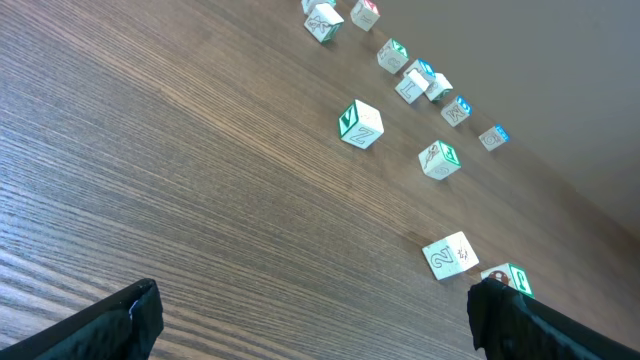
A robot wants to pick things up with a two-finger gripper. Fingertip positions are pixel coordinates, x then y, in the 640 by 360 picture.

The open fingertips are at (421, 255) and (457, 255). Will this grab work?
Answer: Yes

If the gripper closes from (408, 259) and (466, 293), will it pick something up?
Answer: No

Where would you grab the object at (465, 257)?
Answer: [[413, 242], [468, 275]]

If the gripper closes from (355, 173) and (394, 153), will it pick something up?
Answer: No

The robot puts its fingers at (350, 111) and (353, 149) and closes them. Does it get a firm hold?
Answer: Yes

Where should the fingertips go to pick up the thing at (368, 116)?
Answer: [[328, 120], [378, 146]]

